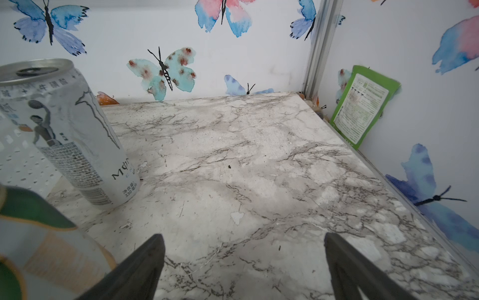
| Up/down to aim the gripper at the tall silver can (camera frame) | up |
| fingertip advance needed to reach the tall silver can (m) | 0.063 |
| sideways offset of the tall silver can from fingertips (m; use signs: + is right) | -0.145 |
